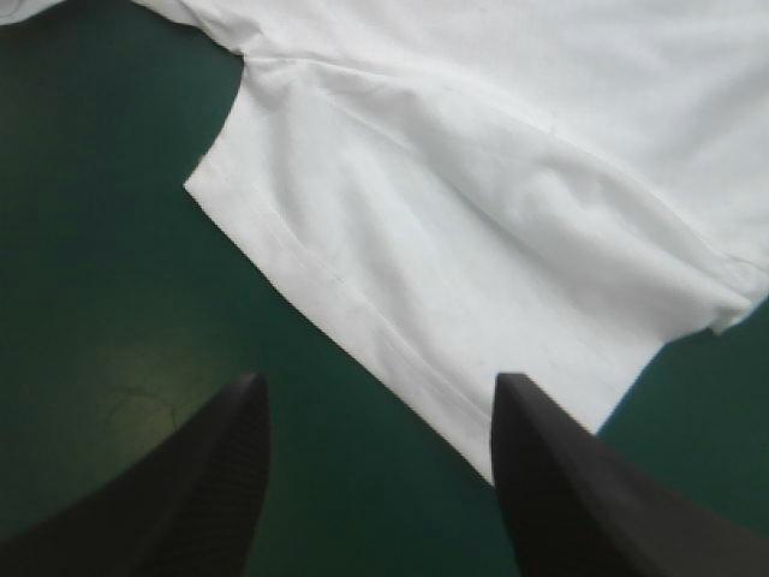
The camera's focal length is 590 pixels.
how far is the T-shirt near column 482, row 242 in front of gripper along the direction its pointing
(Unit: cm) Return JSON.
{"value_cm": 12.0}
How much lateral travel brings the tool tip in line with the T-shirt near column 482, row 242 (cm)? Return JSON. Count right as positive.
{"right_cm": 4.0}
